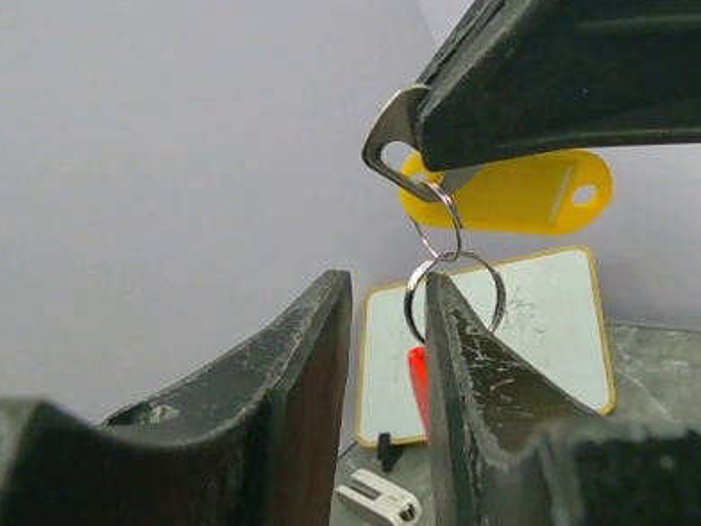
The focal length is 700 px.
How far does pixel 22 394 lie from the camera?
67.1 cm

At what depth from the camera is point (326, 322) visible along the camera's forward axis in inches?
4.51

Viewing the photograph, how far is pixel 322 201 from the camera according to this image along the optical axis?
0.856 m

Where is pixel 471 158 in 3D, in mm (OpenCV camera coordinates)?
(23, -20, 129)

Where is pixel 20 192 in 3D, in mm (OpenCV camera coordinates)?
(-298, -65, 659)

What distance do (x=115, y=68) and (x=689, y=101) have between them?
0.666 meters

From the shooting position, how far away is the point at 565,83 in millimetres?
120

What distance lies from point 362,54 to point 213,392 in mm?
832

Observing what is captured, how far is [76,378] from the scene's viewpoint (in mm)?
700

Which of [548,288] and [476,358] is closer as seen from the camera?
[476,358]

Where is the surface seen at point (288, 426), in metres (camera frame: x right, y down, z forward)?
(-0.006, 0.017, 0.074)

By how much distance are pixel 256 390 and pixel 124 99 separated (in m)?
0.678

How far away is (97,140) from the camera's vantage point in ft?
2.279

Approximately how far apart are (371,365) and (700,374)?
14.66 inches

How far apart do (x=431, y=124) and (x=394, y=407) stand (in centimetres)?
72.2

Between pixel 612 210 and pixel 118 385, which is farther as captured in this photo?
pixel 612 210

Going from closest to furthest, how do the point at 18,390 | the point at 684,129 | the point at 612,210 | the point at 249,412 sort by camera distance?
the point at 249,412 → the point at 684,129 → the point at 18,390 → the point at 612,210

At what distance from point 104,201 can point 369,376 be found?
1.189ft

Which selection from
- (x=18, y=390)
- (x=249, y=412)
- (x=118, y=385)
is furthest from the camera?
(x=118, y=385)

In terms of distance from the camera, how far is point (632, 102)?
0.124 m

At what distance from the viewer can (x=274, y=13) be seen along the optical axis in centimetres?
79.5

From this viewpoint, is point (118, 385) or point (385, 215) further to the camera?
point (385, 215)

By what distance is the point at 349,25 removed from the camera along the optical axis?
2.810 feet
